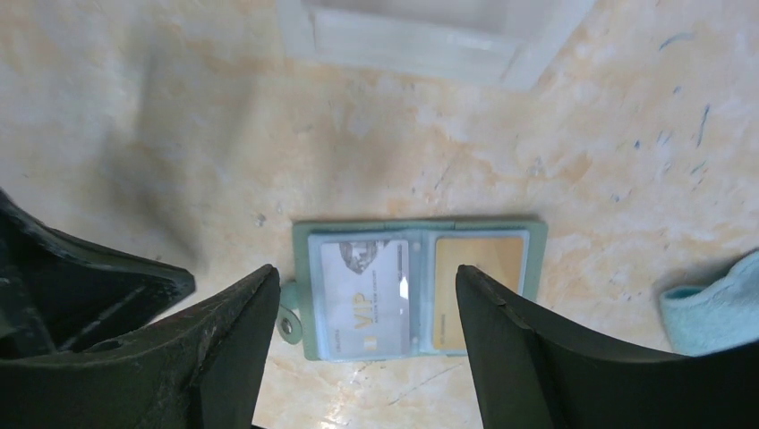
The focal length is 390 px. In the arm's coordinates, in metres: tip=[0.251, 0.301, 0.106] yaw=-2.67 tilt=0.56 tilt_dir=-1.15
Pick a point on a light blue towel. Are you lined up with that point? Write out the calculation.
Light blue towel: pixel (710, 313)
Spot straight below the gripper: (367, 203)
Error right in the picture ≈ 0.224 m
Error up in the picture ≈ -0.069 m
Picture right, in the arm's axes = (cos(yaw), sin(yaw)) = (cos(-2.67), sin(-2.67)) = (-0.891, -0.454)
Picture up, in the arm's axes = (-sin(yaw), cos(yaw)) = (0.454, -0.891)
Move = error right × picture right + error up × picture up = 0.224 × (-0.891, -0.454) + (-0.069) × (0.454, -0.891) = (-0.231, -0.040) m
Target = tip + move = (0.251, 0.301) + (-0.231, -0.040) = (0.020, 0.261) m
Distance to move = √((-0.231)² + (-0.040)²) = 0.234 m
Lined up (within 0.02 m)? 0.234 ≥ 0.02, so no
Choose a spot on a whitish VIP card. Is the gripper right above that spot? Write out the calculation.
Whitish VIP card: pixel (364, 265)
Spot straight below the gripper: (367, 203)
Error right in the picture ≈ -0.002 m
Error up in the picture ≈ -0.038 m
Picture right, in the arm's axes = (cos(yaw), sin(yaw)) = (cos(-2.67), sin(-2.67)) = (-0.891, -0.454)
Picture up, in the arm's axes = (-sin(yaw), cos(yaw)) = (0.454, -0.891)
Move = error right × picture right + error up × picture up = -0.002 × (-0.891, -0.454) + (-0.038) × (0.454, -0.891) = (-0.015, 0.035) m
Target = tip + move = (0.251, 0.301) + (-0.015, 0.035) = (0.236, 0.336) m
Distance to move = √((-0.015)² + 0.035²) = 0.038 m
Lined up (within 0.02 m)? 0.038 ≥ 0.02, so no
